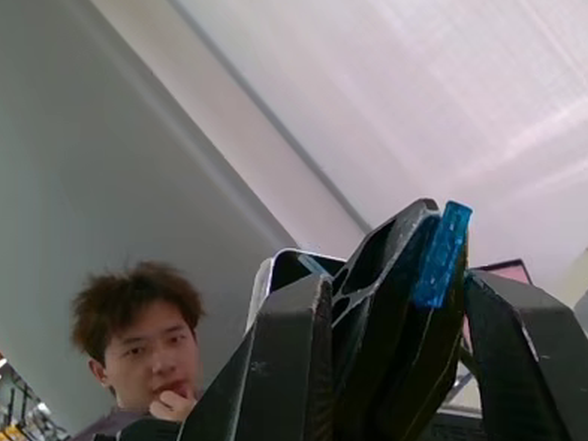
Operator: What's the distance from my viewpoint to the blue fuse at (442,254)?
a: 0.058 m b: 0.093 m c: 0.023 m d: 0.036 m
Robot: b
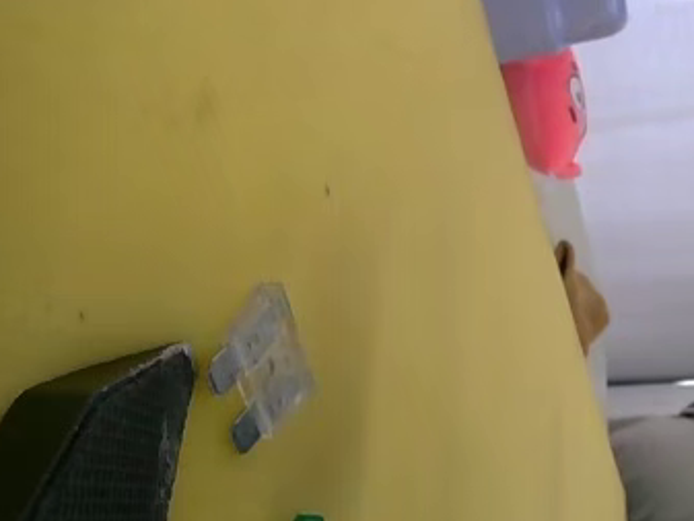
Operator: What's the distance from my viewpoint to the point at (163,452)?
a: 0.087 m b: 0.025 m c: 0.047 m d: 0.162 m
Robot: a
